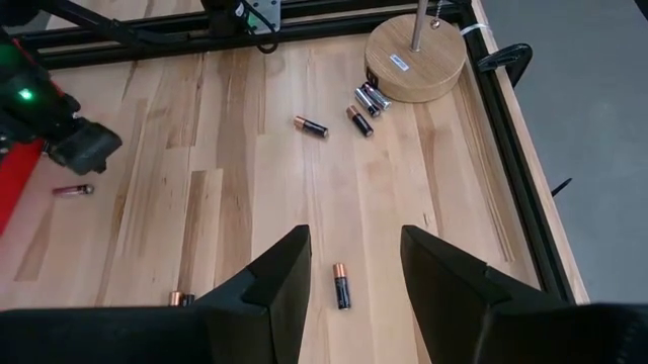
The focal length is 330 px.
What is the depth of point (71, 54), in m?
0.546
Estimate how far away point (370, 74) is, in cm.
46.6
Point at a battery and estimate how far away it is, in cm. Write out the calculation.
Location: (342, 285)
Opposite edges: (338, 263), (345, 309)
Size in the image = sqrt((345 - 338)**2 + (309 - 263)**2) = 47 px
True size ~ 5.0 cm
Distance = focal length * true size / size in the image = 330 * 5.0 / 47 = 35.1 cm
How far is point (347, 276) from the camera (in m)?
0.374
